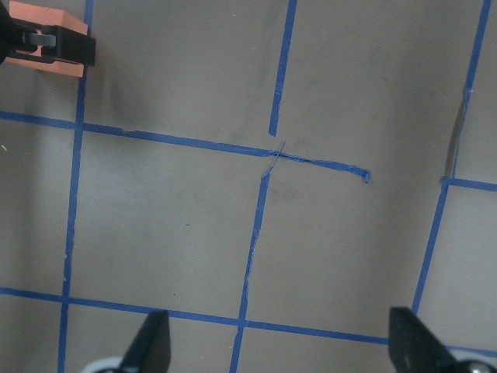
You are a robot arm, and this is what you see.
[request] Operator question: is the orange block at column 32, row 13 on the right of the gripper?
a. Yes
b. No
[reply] b
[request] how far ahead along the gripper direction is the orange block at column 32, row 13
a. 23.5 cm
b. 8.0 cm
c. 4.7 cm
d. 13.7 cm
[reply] a
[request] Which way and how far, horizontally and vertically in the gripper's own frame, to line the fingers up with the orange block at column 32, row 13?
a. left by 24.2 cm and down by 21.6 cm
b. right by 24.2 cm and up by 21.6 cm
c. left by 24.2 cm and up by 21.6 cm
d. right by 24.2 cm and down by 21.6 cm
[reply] c
